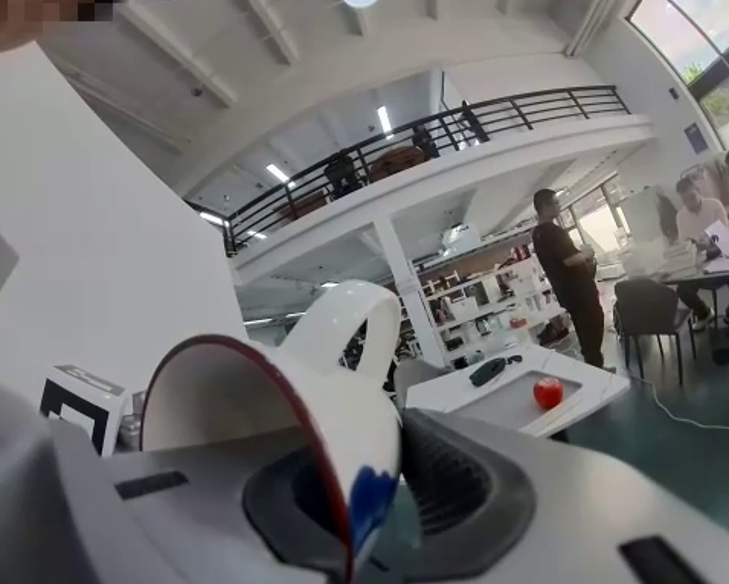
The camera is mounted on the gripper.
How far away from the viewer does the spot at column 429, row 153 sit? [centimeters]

314.9

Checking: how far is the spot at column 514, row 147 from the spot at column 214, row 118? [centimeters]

534.8

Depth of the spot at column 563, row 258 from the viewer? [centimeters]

127.4

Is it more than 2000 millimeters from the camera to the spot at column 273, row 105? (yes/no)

Yes

